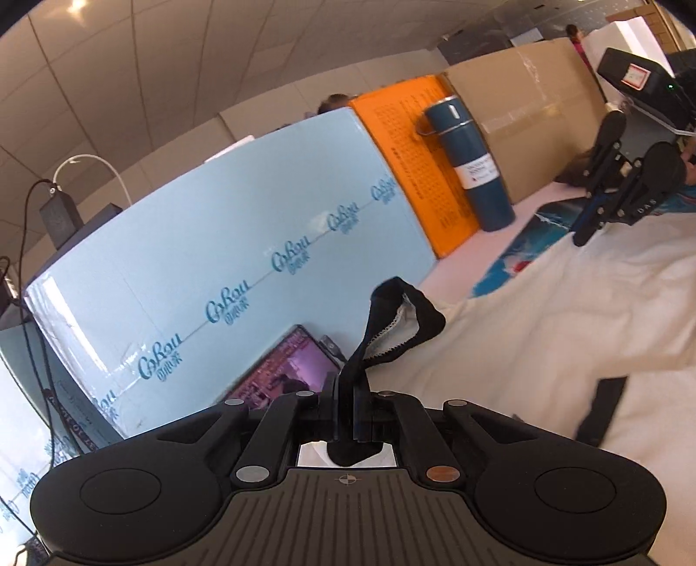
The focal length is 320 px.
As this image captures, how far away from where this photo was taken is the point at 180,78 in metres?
2.224

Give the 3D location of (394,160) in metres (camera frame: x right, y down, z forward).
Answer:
(0.069, -0.214, 0.462)

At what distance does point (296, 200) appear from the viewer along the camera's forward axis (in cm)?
36.3

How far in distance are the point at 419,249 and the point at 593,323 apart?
31.0 cm

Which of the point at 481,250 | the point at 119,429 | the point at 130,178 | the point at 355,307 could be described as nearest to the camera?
the point at 119,429

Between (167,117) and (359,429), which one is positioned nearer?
(359,429)

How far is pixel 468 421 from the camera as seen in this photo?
0.266 feet

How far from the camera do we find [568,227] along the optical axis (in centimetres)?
35.1

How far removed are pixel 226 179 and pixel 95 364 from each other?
0.763 feet

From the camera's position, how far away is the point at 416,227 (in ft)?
1.570

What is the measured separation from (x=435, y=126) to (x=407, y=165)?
0.265ft

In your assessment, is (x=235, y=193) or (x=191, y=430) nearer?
(x=191, y=430)

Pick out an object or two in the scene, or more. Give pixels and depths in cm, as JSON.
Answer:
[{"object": "cardboard box", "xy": [522, 109], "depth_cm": 48.0}]

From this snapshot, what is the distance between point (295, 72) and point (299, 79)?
1.073ft

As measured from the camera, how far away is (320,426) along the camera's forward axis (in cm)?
9.6

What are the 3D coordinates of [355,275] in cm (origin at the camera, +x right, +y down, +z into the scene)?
(0.8, -3.1, 40.3)

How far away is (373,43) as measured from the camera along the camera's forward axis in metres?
3.732

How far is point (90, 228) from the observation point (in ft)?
0.862
